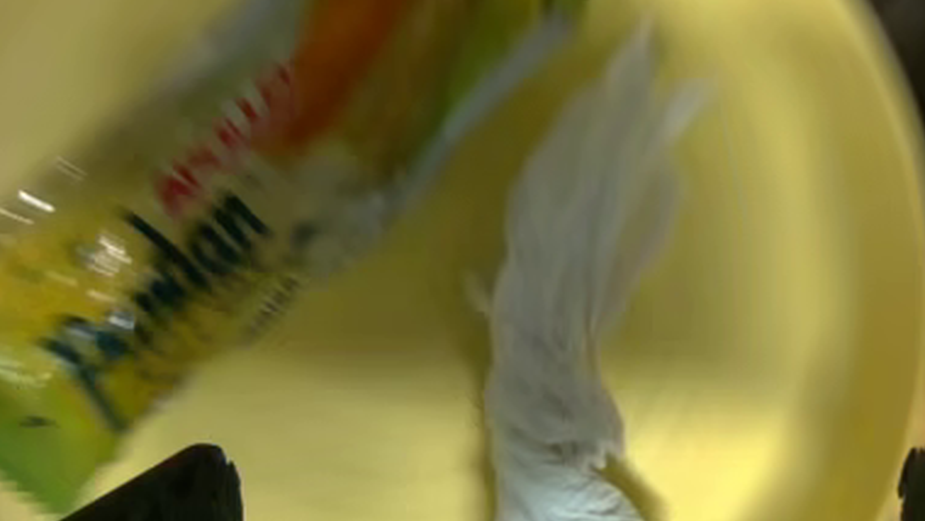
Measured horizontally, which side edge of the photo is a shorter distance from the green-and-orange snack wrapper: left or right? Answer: Left.
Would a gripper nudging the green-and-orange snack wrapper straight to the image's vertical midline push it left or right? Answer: Right.
